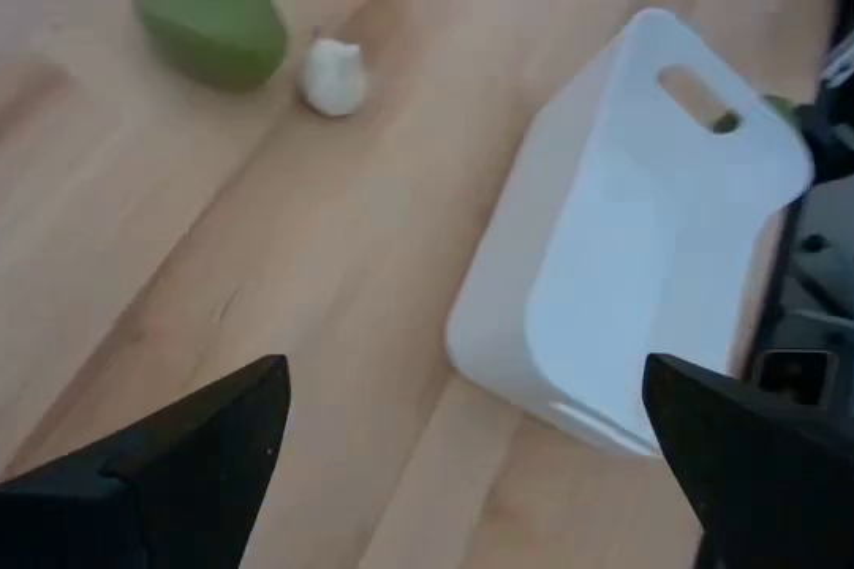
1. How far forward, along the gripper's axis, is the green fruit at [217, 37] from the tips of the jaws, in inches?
About 4.9 inches.
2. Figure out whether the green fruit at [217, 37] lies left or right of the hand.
Left.
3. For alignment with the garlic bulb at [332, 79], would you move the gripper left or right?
Left.
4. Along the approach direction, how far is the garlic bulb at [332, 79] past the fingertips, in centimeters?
About 15.9 centimeters.
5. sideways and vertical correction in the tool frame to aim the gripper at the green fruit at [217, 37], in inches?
Left: 3.6 inches, then up: 3.2 inches.
